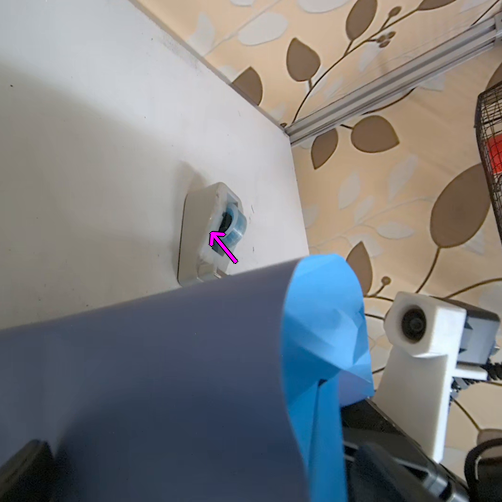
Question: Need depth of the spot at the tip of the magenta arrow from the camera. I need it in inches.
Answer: 13.6 inches

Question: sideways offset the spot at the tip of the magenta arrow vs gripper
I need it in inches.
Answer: Right: 0.4 inches

